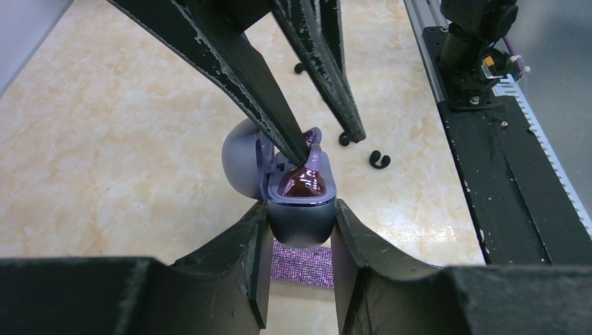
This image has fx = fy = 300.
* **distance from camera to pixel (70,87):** 503mm
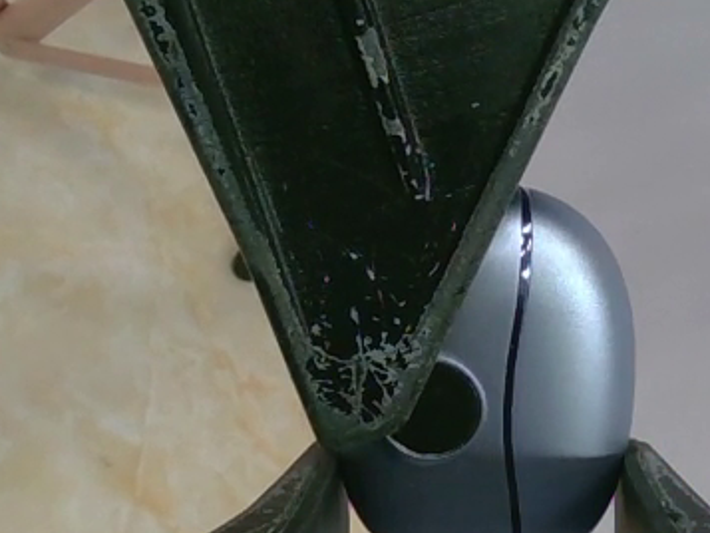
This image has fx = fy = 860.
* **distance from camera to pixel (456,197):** 109mm
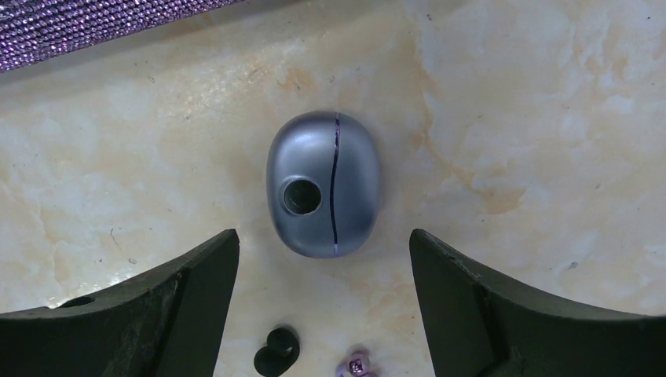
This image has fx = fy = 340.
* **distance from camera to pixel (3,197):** 161mm
